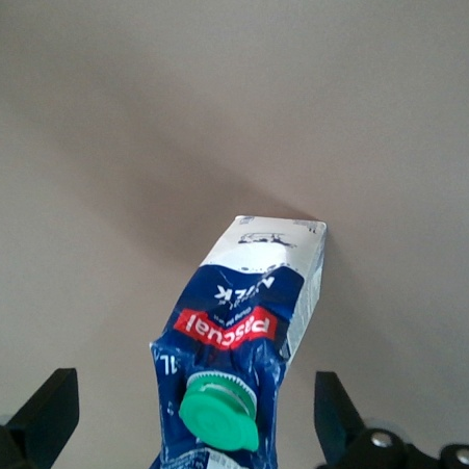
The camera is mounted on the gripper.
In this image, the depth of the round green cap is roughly 15.6 cm.
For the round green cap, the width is 3.1 cm.
